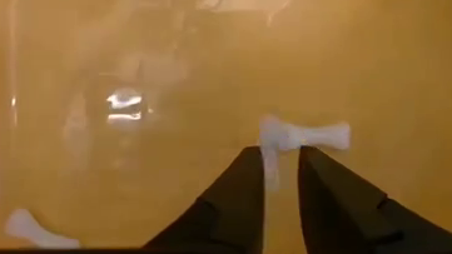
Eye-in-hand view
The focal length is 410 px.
how far do I still have to push forward to be even with the whitish bone trinket seen at <308, 134>
In inches, please. Return JSON.
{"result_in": 1.2}

left or right of the jaws: the whitish bone trinket seen at <308, 134>
Return JSON.
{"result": "right"}

